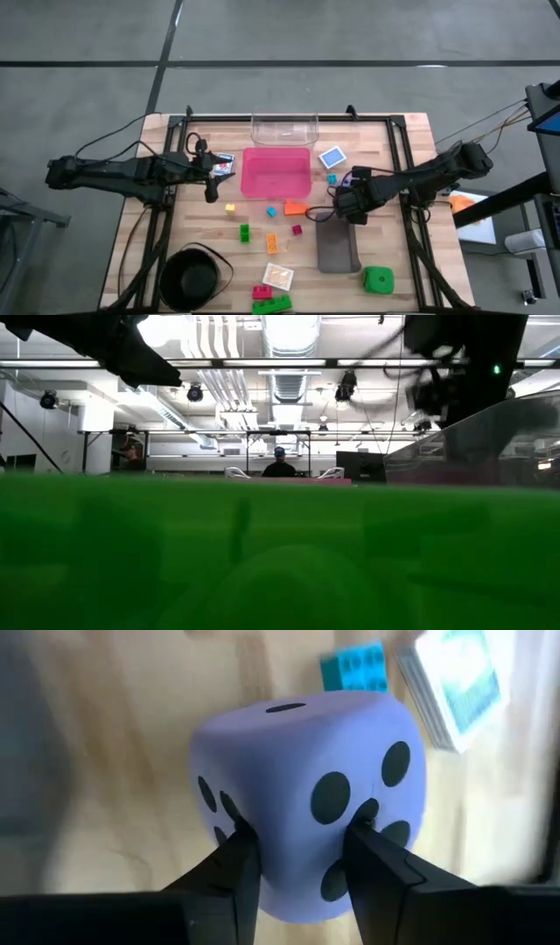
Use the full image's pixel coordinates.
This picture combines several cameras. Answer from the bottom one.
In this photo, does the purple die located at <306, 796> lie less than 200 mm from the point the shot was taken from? Yes.
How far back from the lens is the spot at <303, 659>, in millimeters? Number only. 170
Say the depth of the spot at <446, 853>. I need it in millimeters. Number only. 262
